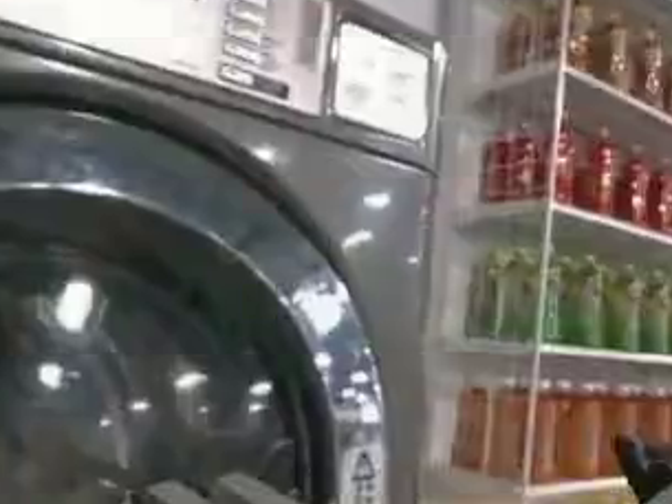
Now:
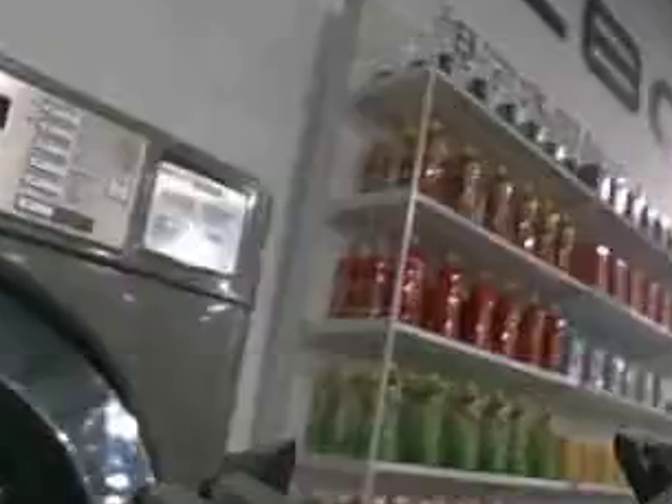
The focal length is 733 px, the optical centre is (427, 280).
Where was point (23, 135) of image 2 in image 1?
[218, 2]
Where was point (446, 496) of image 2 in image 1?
[609, 377]
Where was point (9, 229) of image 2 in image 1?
[217, 99]
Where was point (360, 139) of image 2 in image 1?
[498, 13]
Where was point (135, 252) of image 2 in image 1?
[329, 117]
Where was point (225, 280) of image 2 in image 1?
[412, 145]
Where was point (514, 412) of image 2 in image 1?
out of view
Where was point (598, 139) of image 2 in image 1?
out of view
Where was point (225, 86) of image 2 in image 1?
out of view
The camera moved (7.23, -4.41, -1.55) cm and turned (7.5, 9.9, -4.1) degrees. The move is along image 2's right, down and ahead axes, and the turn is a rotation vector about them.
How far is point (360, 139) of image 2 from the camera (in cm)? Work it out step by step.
In image 1: (498, 13)
Lens distortion: small
With the camera's turn undone = (498, 13) rotated by (-7.5, -9.9, 4.1) degrees = (385, 119)
Disparity in x = 385 - 360 = 25 px
Pixels from centre = 385 - 427 = -42 px
Depth = (focal length * move right - pixels from centre * move ahead) / disparity = (733 * 7.23 - (-42) * (-1.55)) / 25 = (5299.59 - 65.1) / 25 = 5234.49 / 25 = 209.4 cm
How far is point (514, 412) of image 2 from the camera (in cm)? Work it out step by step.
In image 1: out of view, so can't triangulate
Estimated depth: about 231.9 cm
